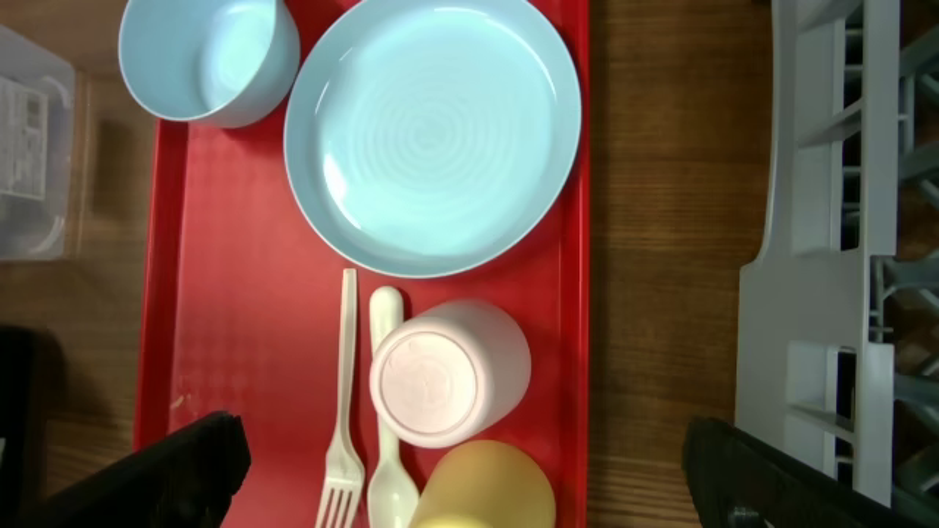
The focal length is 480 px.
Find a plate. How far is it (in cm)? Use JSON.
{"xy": [432, 134], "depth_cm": 30.3}
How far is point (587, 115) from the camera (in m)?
0.269
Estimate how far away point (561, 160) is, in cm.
27.1
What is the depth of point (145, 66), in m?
0.316
